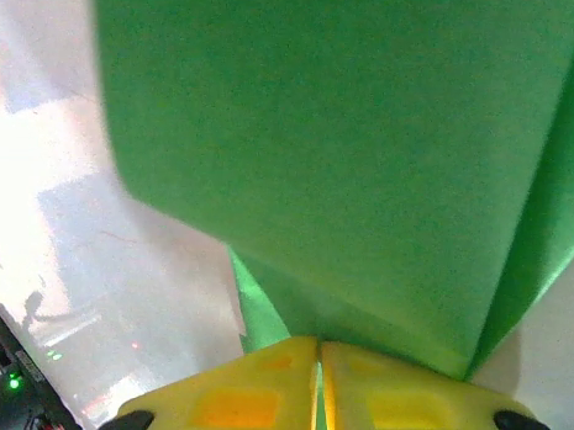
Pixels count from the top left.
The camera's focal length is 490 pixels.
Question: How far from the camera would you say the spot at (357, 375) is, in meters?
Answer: 0.075 m

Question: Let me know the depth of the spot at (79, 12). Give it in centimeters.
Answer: 10.8 cm

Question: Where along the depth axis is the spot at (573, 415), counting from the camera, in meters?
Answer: 0.060 m

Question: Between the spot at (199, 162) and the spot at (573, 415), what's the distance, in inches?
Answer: 2.9 in

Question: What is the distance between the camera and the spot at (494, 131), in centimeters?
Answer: 5.1 cm

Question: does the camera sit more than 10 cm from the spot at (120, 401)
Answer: yes

